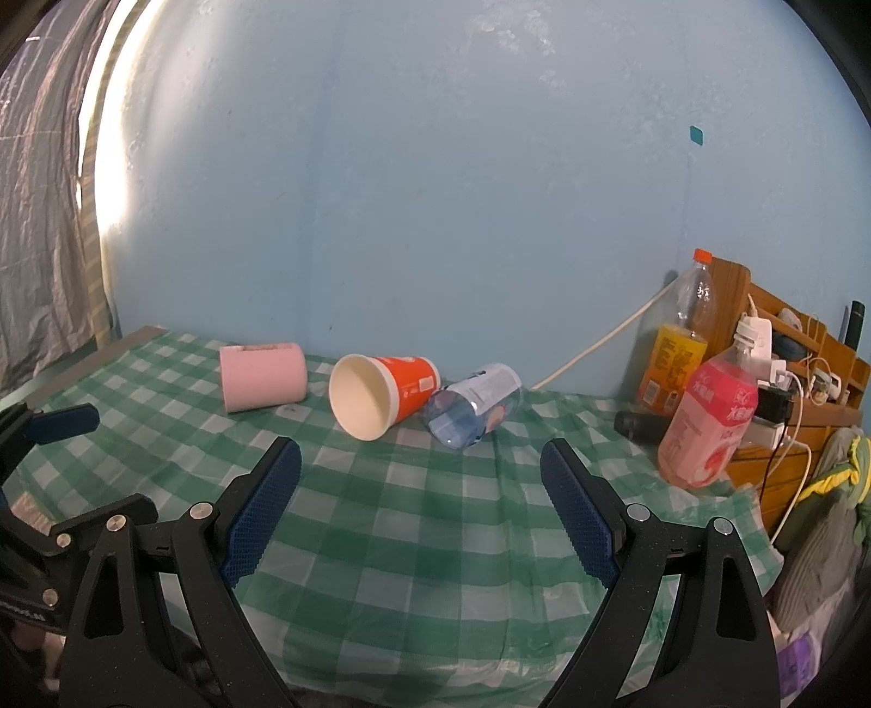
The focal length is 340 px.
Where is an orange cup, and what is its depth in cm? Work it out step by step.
Location: (373, 391)
Opposite edges: (329, 395), (426, 400)
Size in pixels = √((426 - 329)² + (400 - 395)²) = 97 px
Actual size ≈ 10.4 cm
Distance = focal length · actual size / size in pixels = 340 · 10.4 / 97 = 36.5 cm
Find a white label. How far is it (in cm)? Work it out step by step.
Location: (491, 384)
Opposite edges: (476, 373), (497, 403)
Size in pixels = √((497 - 476)² + (403 - 373)²) = 37 px
Actual size ≈ 3.9 cm
Distance = focal length · actual size / size in pixels = 340 · 3.9 / 37 = 35.8 cm
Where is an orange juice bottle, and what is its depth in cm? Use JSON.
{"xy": [681, 345], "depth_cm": 35.8}
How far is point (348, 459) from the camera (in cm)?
30.0
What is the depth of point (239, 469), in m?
0.26
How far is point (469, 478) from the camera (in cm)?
29.8
